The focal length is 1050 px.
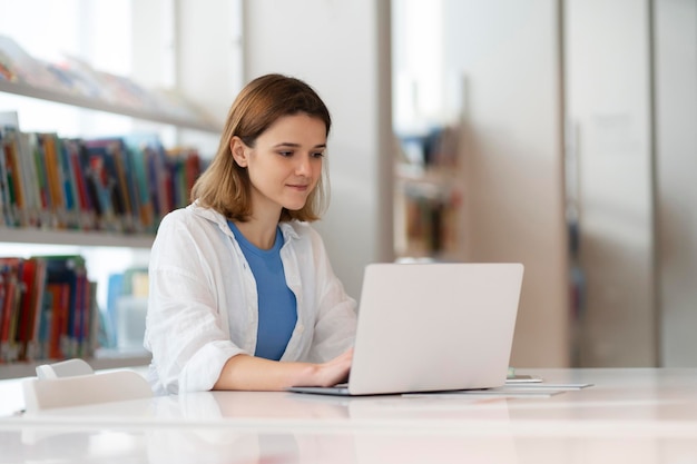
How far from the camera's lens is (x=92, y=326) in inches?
127

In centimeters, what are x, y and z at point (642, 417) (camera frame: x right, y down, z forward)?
(34, 22, 122)

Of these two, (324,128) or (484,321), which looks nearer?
(484,321)

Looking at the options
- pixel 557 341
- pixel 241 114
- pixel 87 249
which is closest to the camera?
pixel 241 114

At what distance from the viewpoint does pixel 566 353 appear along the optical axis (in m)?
5.62

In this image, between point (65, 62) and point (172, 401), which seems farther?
point (65, 62)

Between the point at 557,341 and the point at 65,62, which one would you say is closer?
the point at 65,62

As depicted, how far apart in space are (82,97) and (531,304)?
312cm

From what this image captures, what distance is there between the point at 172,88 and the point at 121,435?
9.75 feet

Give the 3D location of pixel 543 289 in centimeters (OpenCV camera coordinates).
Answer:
(104, 31, 559)

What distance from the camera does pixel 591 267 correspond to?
23.0 feet

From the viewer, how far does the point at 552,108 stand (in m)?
5.48

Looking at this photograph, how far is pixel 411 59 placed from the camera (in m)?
6.07

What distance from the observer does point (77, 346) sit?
10.3ft

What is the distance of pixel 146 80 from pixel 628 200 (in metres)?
3.79

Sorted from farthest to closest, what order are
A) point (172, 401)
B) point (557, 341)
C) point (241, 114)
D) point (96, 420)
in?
1. point (557, 341)
2. point (241, 114)
3. point (172, 401)
4. point (96, 420)

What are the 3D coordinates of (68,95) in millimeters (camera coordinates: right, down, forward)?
(-833, -407, 3131)

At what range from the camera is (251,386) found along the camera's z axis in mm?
1802

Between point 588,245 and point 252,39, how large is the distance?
3.72 m

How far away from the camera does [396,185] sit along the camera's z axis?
501cm

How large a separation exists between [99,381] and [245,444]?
696mm

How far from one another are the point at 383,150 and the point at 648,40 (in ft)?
12.4

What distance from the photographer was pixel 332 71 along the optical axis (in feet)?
12.5
